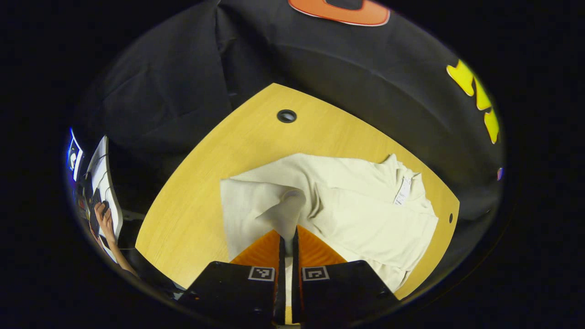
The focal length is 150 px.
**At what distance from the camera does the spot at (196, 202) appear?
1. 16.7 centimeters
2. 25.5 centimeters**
2

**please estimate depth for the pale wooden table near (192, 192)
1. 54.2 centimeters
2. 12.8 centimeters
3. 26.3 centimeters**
3

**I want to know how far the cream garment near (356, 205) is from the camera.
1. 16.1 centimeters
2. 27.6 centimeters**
2

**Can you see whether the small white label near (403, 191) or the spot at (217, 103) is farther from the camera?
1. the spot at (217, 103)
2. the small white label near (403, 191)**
1

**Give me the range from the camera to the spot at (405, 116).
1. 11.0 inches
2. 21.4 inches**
1

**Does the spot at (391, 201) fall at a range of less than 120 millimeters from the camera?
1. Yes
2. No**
2

